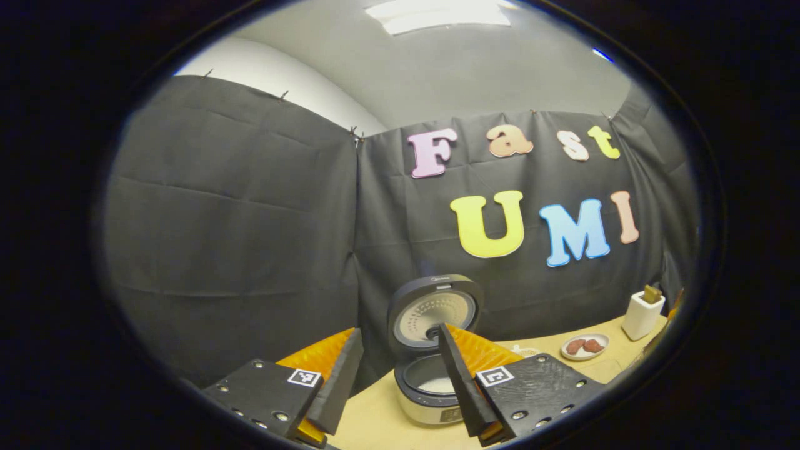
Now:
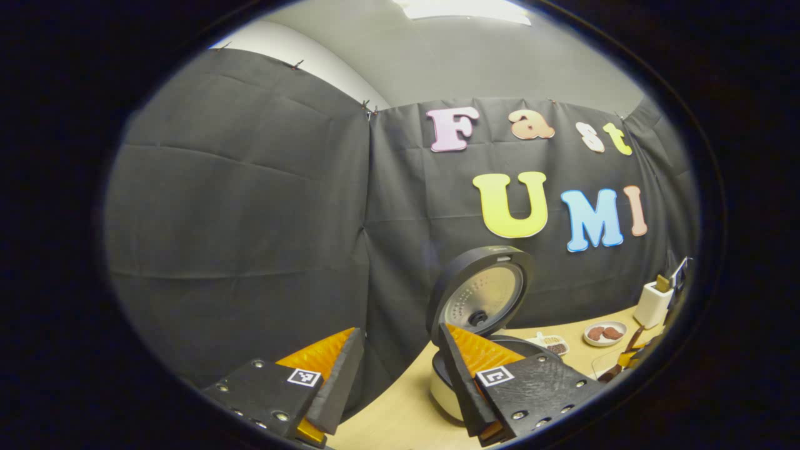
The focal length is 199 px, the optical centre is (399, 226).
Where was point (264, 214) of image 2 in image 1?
[263, 244]
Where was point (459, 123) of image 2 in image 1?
[438, 147]
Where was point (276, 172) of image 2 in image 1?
[271, 207]
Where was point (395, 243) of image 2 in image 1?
[381, 265]
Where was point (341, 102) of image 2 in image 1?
[328, 132]
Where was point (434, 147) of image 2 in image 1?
[414, 174]
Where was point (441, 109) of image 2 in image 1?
[421, 133]
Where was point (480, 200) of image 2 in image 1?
[457, 224]
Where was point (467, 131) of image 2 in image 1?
[446, 154]
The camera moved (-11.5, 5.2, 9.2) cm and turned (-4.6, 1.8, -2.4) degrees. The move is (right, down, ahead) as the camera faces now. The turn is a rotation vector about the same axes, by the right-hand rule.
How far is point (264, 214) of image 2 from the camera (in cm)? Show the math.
Same point in image 1: (263, 244)
Lens distortion: too large to triangulate
Estimated depth ≈ 55.5 cm
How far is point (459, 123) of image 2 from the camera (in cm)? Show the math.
Same point in image 1: (438, 147)
Lens distortion: too large to triangulate
Estimated depth ≈ 94.9 cm
